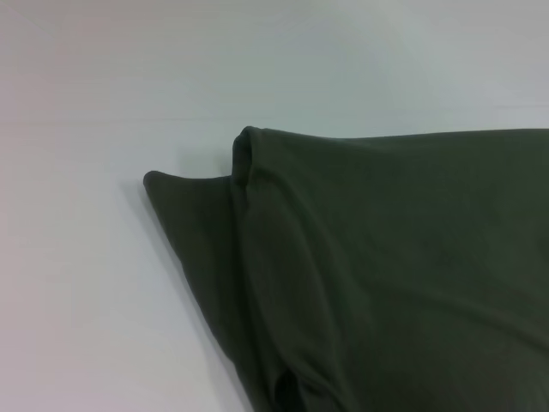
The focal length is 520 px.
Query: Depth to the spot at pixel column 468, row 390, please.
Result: 25.3 centimeters.
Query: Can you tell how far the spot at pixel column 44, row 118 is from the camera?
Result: 34.0 centimeters.
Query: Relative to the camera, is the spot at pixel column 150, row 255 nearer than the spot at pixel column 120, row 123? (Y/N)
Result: Y.
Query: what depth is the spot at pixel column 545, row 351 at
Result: 28.4 centimeters.
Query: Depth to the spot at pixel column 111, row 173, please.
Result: 31.5 centimeters.
